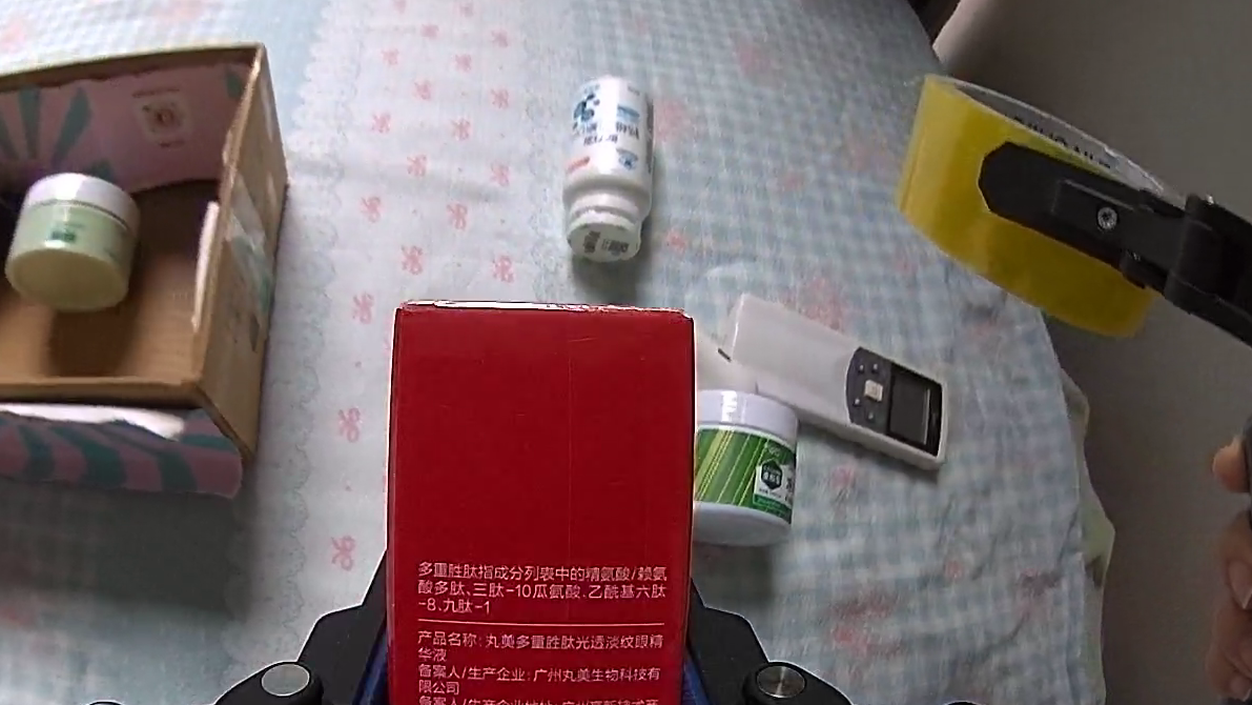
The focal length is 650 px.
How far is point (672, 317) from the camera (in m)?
0.09
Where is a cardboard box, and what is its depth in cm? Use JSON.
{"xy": [542, 428], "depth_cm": 8.7}
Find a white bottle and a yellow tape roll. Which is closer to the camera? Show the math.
White bottle: at (607, 176), depth ~ 32.1 cm
Yellow tape roll: at (963, 124), depth ~ 13.0 cm
Depths: 13.0 < 32.1
Closer to the camera: yellow tape roll
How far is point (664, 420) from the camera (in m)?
0.09
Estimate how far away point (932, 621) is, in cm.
31.0
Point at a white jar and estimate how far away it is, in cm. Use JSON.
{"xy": [746, 432], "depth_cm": 26.9}
